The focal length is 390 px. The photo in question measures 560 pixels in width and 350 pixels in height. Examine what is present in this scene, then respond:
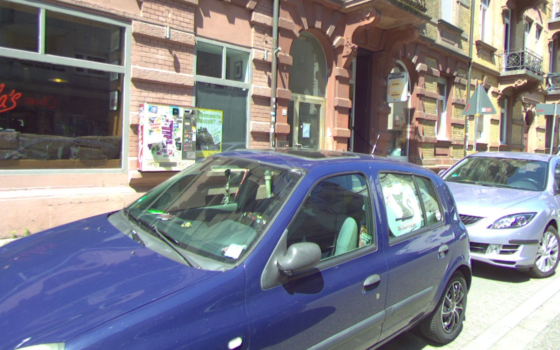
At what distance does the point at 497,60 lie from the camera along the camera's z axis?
1575 centimetres

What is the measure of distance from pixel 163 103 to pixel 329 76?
13.8 ft

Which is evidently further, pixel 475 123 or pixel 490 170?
pixel 475 123

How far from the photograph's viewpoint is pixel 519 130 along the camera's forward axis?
704 inches

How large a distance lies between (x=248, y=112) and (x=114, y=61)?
2.67 meters

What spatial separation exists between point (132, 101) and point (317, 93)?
4974mm

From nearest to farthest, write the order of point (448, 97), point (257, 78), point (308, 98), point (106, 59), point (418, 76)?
point (106, 59)
point (257, 78)
point (308, 98)
point (418, 76)
point (448, 97)

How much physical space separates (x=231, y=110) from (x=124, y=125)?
2.11 meters

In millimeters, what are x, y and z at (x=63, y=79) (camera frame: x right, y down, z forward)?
(-5799, -2454, 10046)

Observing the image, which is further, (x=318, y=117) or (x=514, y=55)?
(x=514, y=55)

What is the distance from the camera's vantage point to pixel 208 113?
6964mm

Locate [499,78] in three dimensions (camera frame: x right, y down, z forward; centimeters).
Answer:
(884, -376, 1588)

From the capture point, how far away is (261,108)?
7.72m

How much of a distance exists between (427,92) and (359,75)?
291cm

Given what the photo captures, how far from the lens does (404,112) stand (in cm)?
1183

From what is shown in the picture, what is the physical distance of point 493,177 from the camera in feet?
22.0

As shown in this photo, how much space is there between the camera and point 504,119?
17.3 meters

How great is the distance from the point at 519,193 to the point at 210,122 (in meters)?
4.85

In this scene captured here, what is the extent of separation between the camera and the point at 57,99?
395 inches

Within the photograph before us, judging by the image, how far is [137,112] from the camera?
5734mm

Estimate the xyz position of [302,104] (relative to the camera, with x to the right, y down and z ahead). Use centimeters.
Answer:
(58, -174, 984)

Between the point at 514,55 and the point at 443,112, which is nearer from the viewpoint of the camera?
the point at 443,112

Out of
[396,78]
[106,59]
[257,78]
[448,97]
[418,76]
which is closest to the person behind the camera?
[106,59]
